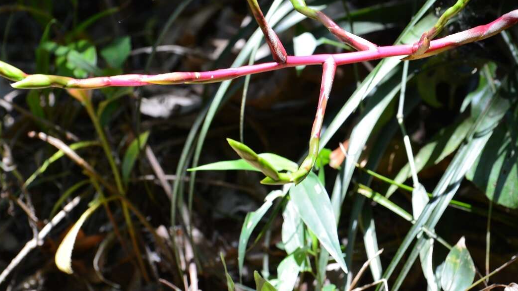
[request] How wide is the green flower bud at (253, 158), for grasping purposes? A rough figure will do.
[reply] Roughly 6 millimeters.
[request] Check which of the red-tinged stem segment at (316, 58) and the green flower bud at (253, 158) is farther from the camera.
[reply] The red-tinged stem segment.
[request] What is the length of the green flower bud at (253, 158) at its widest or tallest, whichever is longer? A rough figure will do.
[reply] Roughly 31 millimeters.
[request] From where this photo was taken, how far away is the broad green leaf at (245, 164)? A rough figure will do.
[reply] Roughly 645 millimeters.
